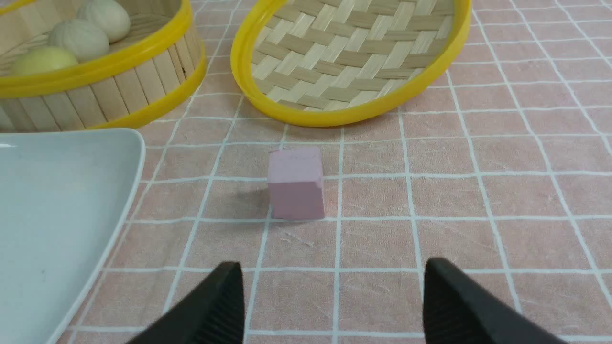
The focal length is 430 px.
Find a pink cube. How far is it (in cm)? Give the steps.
Position in the image: (294, 165)
Opposite edges: (293, 149), (297, 219)
Apparent span = sqrt((297 - 293)^2 + (219 - 149)^2) = 70 px
Real span: about 4.6 cm
Depth = focal length * real span / apparent span = 430 * 4.6 / 70 = 28.3 cm
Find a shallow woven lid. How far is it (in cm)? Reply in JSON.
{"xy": [343, 49], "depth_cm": 41.5}
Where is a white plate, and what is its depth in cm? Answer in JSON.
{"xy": [71, 172], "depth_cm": 33.7}
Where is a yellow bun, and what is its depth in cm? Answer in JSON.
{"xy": [45, 59], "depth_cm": 36.0}
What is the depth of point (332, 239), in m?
0.273
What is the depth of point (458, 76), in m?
0.397
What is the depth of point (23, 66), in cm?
35.6
